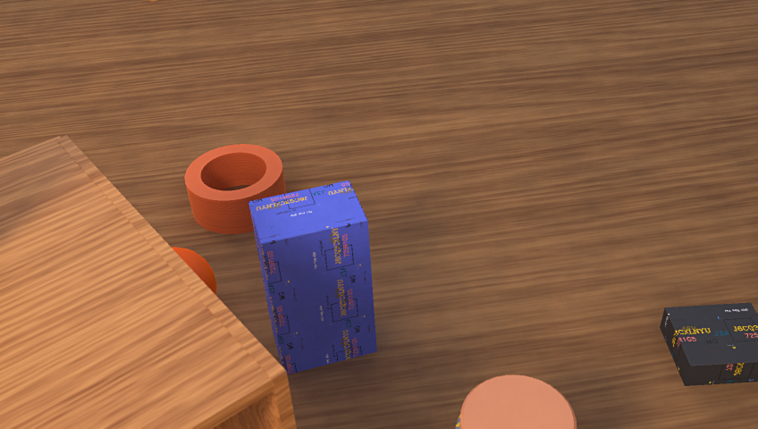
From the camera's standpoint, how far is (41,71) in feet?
4.081

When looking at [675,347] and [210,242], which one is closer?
[675,347]

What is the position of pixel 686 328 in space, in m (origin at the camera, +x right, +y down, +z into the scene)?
(0.280, 0.104, 0.733)

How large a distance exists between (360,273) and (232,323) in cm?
28.5

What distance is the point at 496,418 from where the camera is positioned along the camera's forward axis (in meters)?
0.518

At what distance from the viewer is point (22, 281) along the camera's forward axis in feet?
1.488

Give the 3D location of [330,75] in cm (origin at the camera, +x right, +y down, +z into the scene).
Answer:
(-7.2, -20.6, 119.3)

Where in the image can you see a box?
(712, 342)

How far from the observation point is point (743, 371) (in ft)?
2.319

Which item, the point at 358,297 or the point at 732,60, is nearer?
the point at 358,297

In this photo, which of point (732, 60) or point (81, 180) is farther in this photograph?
point (732, 60)

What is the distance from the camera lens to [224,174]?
970mm

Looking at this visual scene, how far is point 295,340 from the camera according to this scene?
723mm

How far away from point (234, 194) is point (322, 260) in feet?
0.822

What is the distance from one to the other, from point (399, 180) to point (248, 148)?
18.5 cm

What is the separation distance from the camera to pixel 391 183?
97.5 cm

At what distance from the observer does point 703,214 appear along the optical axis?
2.960 ft

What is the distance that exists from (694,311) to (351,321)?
319mm
